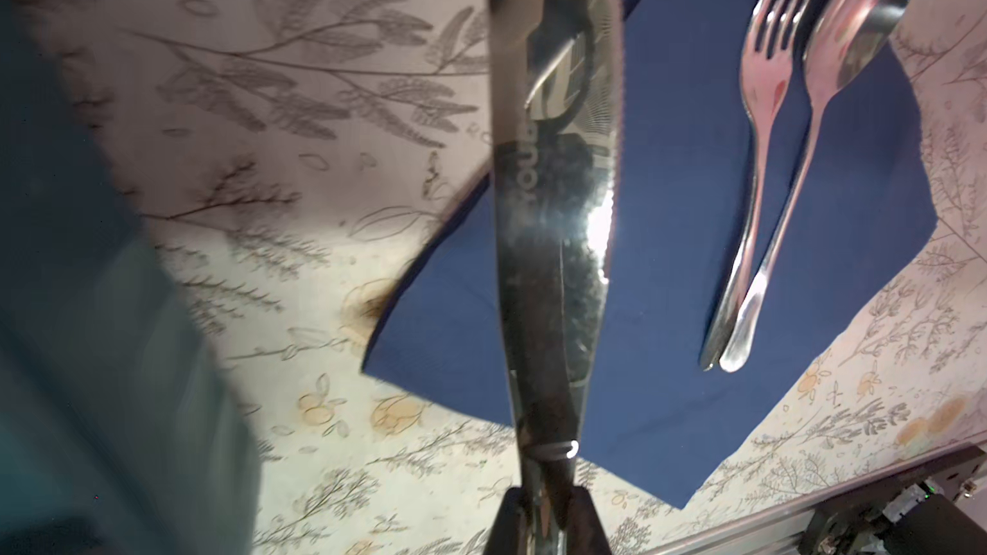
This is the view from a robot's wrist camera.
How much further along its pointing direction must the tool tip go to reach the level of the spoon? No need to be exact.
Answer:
About 0.09 m
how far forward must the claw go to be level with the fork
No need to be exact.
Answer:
About 0.10 m
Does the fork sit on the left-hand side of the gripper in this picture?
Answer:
No
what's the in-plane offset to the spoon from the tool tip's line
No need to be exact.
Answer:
0.10 m to the right and 0.09 m up
